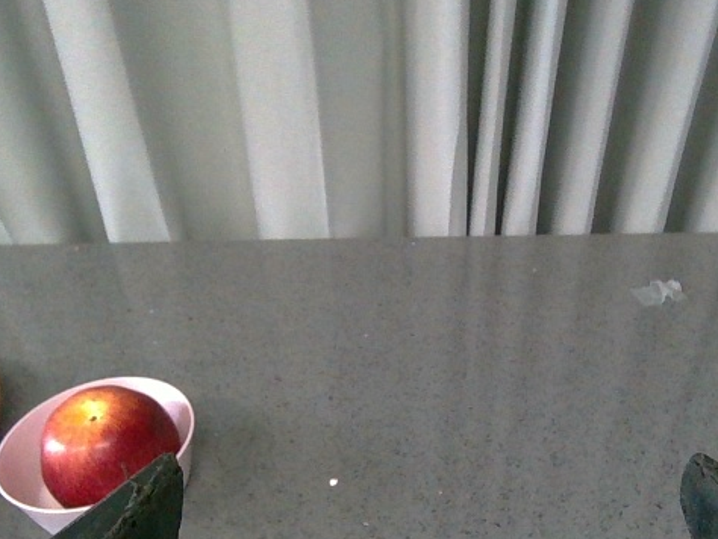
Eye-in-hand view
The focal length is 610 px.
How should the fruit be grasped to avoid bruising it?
Gently, with even pressure.

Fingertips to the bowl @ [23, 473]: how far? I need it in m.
0.378 m.

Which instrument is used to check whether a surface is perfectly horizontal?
A spirit level.

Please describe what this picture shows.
The picture shows a red apple in a pink bowl on a speckled grey surface, with pale curtains behind it and the dark tips of a gripper at the lower edges.

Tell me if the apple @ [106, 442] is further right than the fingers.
No.

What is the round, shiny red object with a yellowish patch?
It appears to be a red apple.

